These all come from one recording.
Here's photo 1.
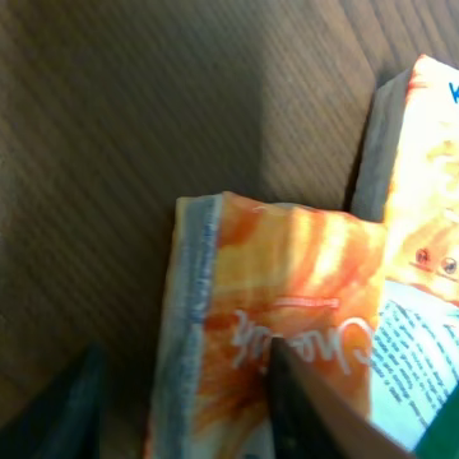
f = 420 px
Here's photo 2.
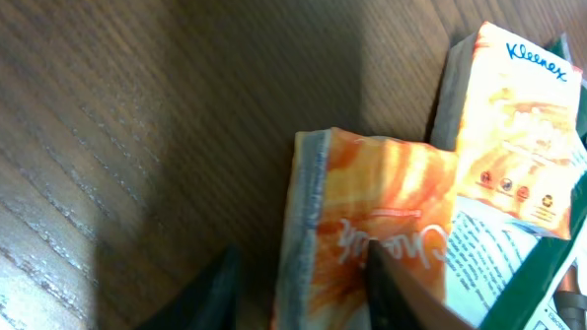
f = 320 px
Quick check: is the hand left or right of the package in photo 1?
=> left
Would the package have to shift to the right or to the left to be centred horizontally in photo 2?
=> left
